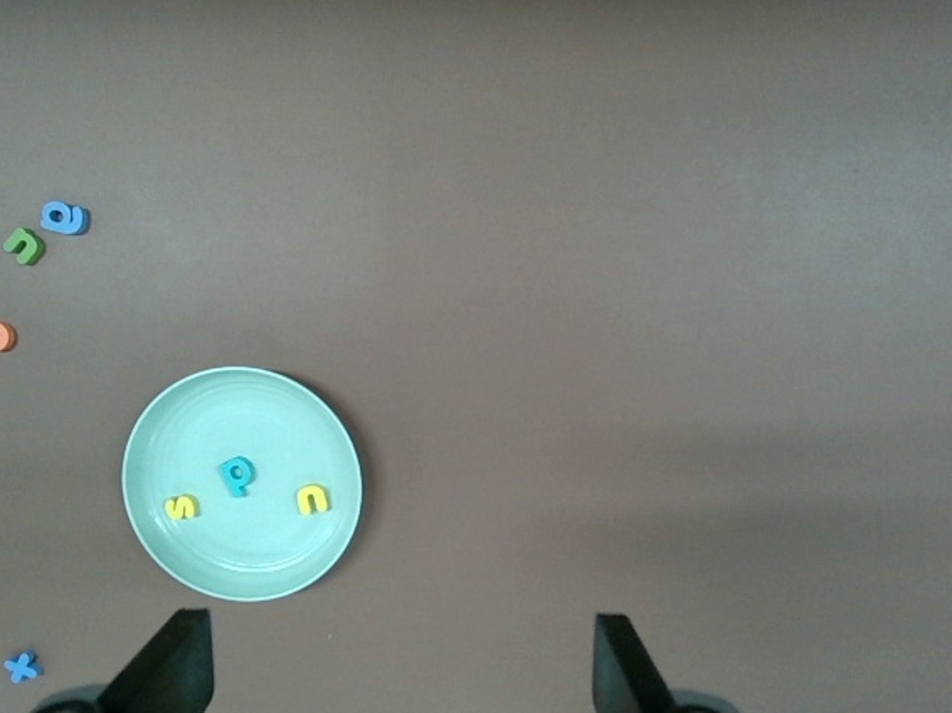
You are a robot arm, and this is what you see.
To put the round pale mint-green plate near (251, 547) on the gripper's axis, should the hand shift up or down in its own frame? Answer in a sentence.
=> Move down.
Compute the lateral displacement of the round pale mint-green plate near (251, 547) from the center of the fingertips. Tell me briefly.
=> About 15.9 cm left, I think.
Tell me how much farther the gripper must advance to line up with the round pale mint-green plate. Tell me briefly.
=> 38.9 cm.
